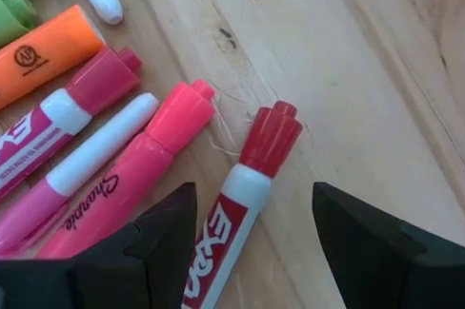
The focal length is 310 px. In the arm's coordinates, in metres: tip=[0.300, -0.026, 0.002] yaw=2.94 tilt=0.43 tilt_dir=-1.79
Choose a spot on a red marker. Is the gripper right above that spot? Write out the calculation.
Red marker: pixel (248, 185)
Where the gripper would land: (254, 190)
Error right in the picture ≈ -0.003 m
Error up in the picture ≈ 0.003 m
Picture right, in the arm's axes = (cos(yaw), sin(yaw)) = (cos(2.94), sin(2.94)) = (-0.980, 0.200)
Picture up, in the arm's axes = (-sin(yaw), cos(yaw)) = (-0.200, -0.980)
Move = error right · picture right + error up · picture up = -0.003 · (-0.980, 0.200) + 0.003 · (-0.200, -0.980) = (0.002, -0.004) m
New position = tip + move = (0.300, -0.026) + (0.002, -0.004) = (0.302, -0.030) m
Length of the move = √(0.002² + (-0.004)²) = 0.004 m
Lined up (within 0.02 m)? 0.004 < 0.02, so yes
